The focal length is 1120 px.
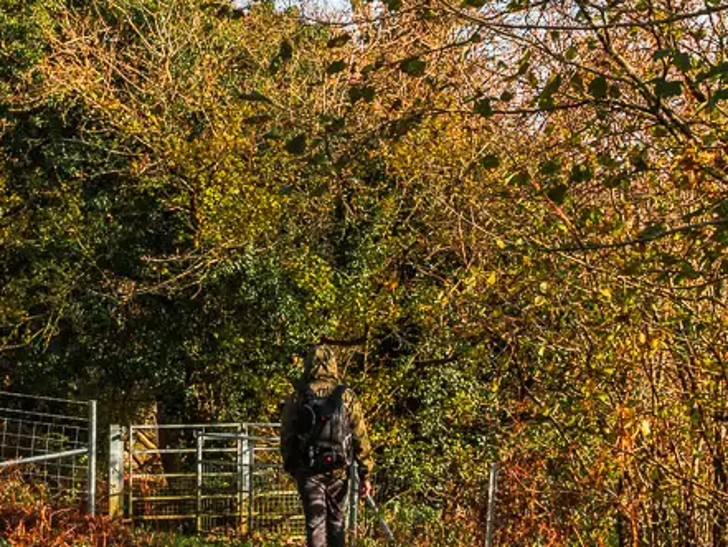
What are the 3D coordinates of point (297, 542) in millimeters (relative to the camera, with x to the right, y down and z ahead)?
(-795, 3224, 13308)

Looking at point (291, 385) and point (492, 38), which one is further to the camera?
point (291, 385)

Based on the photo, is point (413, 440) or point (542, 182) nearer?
point (542, 182)

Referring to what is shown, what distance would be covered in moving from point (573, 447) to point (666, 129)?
504cm

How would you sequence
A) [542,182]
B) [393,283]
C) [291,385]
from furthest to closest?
[291,385] > [393,283] > [542,182]

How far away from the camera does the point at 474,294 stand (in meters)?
9.49

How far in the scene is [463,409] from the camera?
1569 cm

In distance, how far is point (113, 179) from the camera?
16166 mm

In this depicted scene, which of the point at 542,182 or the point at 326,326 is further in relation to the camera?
the point at 326,326

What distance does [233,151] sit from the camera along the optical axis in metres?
14.8

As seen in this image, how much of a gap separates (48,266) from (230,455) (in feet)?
12.9

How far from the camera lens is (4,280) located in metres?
16.6

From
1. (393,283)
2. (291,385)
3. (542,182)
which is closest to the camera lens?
(542,182)

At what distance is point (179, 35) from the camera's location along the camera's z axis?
1609 cm

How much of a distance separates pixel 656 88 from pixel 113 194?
40.6ft

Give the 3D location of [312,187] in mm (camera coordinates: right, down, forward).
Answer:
(-641, -1033, 13717)

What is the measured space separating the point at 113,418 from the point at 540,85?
1240cm

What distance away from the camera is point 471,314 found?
1078cm

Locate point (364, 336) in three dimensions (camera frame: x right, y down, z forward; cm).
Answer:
(-2, 87, 1557)

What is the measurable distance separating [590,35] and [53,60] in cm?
1087

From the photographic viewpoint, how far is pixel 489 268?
946 cm

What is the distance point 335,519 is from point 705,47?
16.8ft

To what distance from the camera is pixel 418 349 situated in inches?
603
